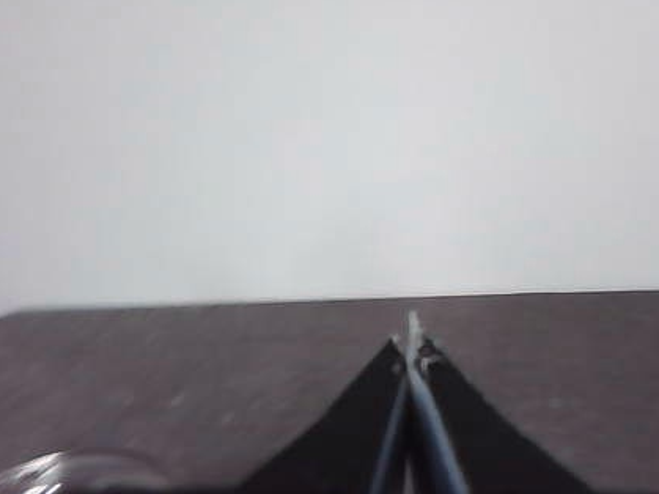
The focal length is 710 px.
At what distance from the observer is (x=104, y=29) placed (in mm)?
860

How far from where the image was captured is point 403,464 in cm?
11.7

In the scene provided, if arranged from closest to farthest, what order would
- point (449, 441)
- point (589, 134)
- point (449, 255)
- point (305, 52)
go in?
point (449, 441) < point (589, 134) < point (305, 52) < point (449, 255)

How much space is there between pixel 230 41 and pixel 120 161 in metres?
0.236

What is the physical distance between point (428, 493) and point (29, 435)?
0.826 metres

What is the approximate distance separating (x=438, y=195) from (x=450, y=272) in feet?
0.352

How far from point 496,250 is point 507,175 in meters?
0.101

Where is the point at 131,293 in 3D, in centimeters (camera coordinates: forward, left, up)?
(105.6, 27.9, -6.5)

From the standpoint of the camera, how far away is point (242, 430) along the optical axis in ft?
2.466

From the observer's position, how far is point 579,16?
67.7 centimetres

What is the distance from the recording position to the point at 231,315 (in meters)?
0.963

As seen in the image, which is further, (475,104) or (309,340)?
(309,340)

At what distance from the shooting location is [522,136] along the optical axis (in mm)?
756

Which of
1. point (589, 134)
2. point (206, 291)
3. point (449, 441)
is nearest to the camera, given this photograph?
point (449, 441)

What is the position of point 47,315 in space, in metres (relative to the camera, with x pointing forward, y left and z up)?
(1.088, 0.403, -0.098)

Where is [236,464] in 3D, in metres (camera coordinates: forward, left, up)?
(0.709, 0.088, -0.209)

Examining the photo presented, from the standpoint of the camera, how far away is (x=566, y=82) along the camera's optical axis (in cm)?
71.2

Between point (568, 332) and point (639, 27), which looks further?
point (568, 332)

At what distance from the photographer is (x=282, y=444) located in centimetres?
71.7

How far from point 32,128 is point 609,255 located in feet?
2.427

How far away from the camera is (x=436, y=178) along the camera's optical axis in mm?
819

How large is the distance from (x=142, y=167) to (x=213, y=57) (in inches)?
7.48

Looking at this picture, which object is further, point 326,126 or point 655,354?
point 326,126
